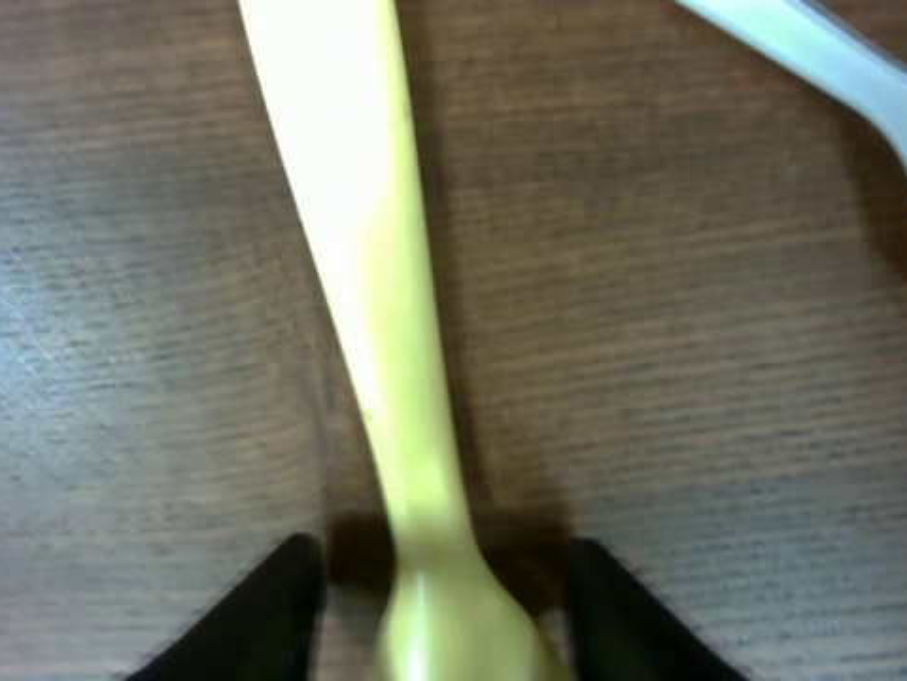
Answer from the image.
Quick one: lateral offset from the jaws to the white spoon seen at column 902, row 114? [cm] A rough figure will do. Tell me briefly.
Roughly 7 centimetres to the right.
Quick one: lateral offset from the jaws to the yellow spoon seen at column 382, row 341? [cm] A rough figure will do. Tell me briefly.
Roughly 1 centimetre to the left.
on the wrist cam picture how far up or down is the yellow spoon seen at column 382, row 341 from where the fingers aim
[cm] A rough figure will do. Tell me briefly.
Nudge it 3 centimetres up.
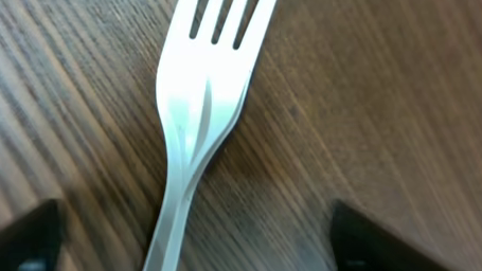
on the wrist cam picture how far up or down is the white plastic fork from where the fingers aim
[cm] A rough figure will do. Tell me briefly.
Nudge it 3 centimetres up.
